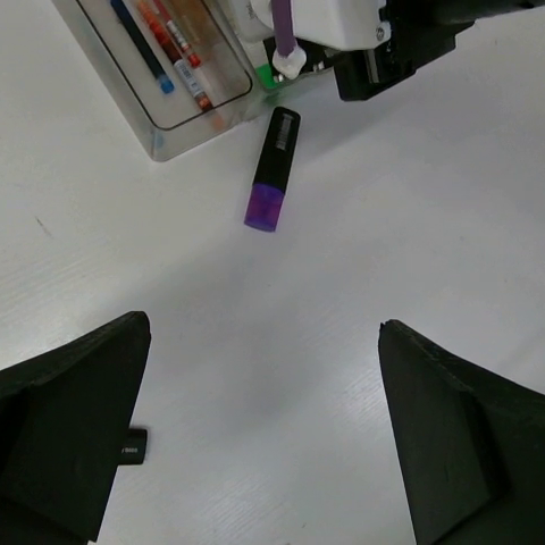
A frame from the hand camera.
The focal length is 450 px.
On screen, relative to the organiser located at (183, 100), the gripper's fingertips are lower.
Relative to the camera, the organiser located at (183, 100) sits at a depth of 0.35 meters.
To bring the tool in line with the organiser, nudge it left.
